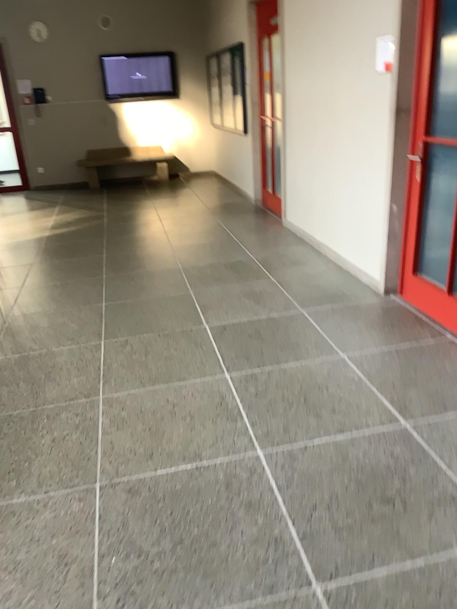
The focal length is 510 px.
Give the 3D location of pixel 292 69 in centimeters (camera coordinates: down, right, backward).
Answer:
(-229, 62, -499)

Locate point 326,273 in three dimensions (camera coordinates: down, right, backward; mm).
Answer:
(-245, 812, -4273)

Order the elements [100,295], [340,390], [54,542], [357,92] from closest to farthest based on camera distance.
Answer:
[54,542], [340,390], [357,92], [100,295]

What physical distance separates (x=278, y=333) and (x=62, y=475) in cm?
162

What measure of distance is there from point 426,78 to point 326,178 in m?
1.43

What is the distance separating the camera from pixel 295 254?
15.8 feet

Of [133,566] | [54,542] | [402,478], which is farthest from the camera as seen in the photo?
[402,478]

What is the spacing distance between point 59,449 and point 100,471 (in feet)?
0.90

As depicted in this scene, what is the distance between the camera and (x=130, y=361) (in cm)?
306

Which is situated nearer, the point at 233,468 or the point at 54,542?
the point at 54,542

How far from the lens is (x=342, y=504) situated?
6.31ft

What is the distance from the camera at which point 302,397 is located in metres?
2.61

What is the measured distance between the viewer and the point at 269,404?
101 inches

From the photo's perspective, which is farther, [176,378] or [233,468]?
[176,378]

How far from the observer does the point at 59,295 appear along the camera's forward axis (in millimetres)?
4172

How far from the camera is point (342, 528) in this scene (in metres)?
1.82

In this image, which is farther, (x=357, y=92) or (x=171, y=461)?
(x=357, y=92)

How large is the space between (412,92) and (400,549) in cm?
265

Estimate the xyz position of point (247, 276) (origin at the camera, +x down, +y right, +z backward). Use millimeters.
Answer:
(-228, 154, -4324)

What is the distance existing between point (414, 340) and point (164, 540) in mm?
1951

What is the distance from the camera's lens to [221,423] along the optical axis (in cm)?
244

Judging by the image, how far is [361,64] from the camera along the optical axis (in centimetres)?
361

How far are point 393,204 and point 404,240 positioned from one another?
28 centimetres
